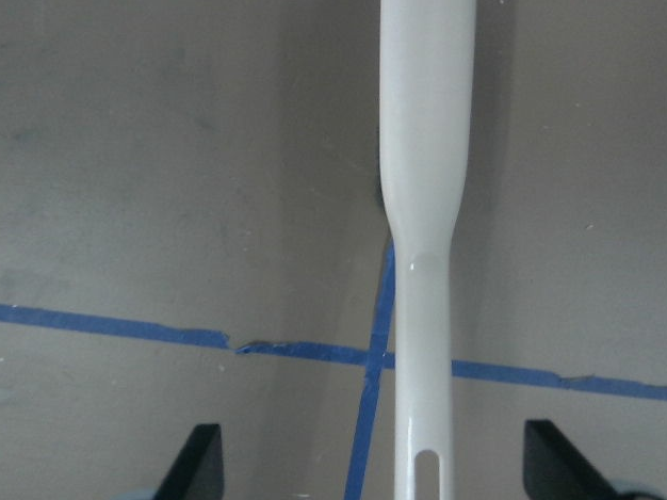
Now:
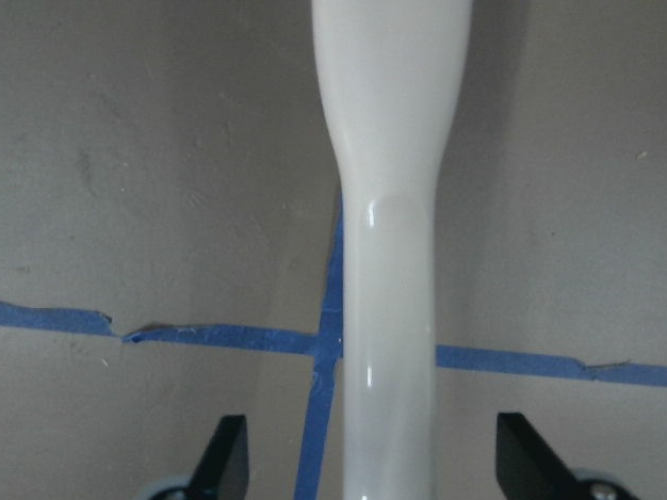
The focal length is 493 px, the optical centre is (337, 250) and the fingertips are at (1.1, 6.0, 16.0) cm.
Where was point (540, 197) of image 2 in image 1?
[521, 255]
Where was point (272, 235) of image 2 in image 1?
[340, 279]
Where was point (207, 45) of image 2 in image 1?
[305, 159]
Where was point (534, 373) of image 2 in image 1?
[524, 383]
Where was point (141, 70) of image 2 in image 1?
[263, 175]
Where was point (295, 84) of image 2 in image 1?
[359, 183]
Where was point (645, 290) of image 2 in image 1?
[600, 321]
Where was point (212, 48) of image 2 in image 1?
[308, 161]
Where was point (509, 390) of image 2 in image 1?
[507, 395]
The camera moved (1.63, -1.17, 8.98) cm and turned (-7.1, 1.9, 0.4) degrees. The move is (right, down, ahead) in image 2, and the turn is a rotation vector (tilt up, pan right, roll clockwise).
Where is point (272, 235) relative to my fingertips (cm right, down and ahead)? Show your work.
Match in image 1: (340, 279)
Lens distortion: small
Corrected for the turn = (340, 279) rotated by (7.1, -1.9, -0.4) degrees = (324, 218)
Shift in x = 324 - 272 = 52 px
Pixels from centre = 324 - 337 = -13 px
Depth = (focal length · move right - pixels from centre · move ahead) / shift = (493 · 1.63 - (-13) · 8.98) / 52 = (803.59 - (-116.74)) / 52 = 920.33 / 52 = 17.7 cm
Right of the camera = (x - centre x) · depth / focal length = (272 - 337) · 17.7 / 493 = -2.3 cm
Down from the camera = (y - centre y) · depth / focal length = (235 - 250) · 17.7 / 493 = -0.5 cm
From the fingertips = (right, down, depth) - fingertips = (-2.3, -0.5, 17.7) - (1.1, 6.0, 16.0) = (-3.4, -6.5, 1.7) cm
If I closed now, would that point be between the fingertips? no
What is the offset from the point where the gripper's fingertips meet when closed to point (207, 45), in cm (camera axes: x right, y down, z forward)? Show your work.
Match in image 1: (305, 159)
Lens distortion: small
Corrected for the turn = (305, 159) rotated by (7.1, -1.9, -0.4) degrees = (286, 94)
Shift in x = 286 - 207 = 79 px
Pixels from centre = 286 - 337 = -51 px
Depth = (focal length · move right - pixels from centre · move ahead) / shift = (493 · 1.63 - (-51) · 8.98) / 79 = (803.59 - (-457.98)) / 79 = 1261.57 / 79 = 16.0 cm
Right of the camera = (x - centre x) · depth / focal length = (207 - 337) · 16.0 / 493 = -4.2 cm
Down from the camera = (y - centre y) · depth / focal length = (45 - 250) · 16.0 / 493 = -6.7 cm
From the fingertips = (right, down, depth) - fingertips = (-4.2, -6.7, 16.0) - (1.1, 6.0, 16.0) = (-5.3, -12.7, 0.0) cm
If I closed now, would that point be between the fingertips? no
